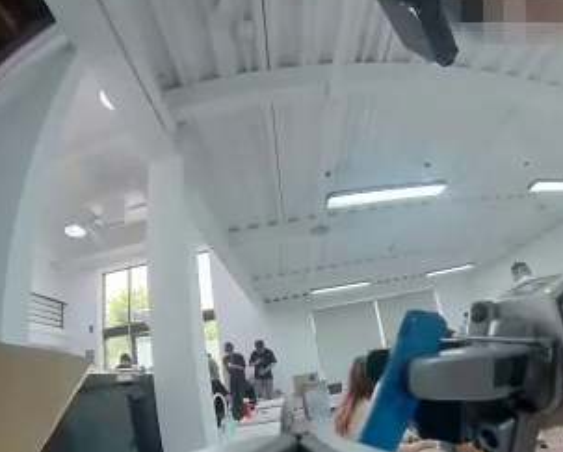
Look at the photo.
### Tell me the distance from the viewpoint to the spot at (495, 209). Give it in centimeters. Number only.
355.0

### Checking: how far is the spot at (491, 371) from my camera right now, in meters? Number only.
0.129

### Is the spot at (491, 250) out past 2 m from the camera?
yes

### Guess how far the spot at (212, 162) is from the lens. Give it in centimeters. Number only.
236.4

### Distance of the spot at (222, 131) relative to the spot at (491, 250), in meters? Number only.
4.881

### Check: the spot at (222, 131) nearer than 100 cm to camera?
no

